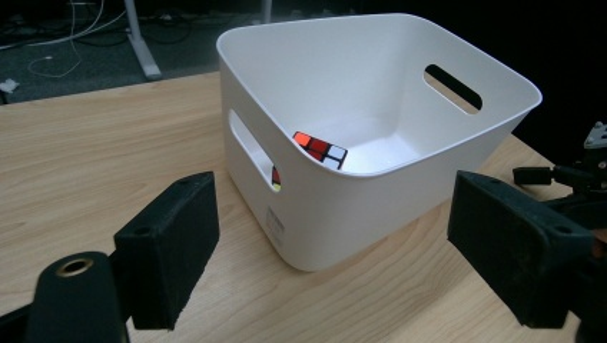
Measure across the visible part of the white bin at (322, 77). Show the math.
Physical size ≈ 28.5 cm
Edge pixels: (231, 177), (465, 41)
Size in the image = √((465 - 231)² + (177 - 41)²) = 271 px
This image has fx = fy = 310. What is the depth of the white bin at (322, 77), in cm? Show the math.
Depth = focal length × physical size / size in the image = 310 × 28.5 / 271 = 32.6 cm
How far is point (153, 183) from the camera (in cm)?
31.7
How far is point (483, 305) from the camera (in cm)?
29.3
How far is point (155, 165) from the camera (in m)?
0.333
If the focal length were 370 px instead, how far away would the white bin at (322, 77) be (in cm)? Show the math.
Depth = focal length × physical size / size in the image = 370 × 28.5 / 271 = 38.9 cm
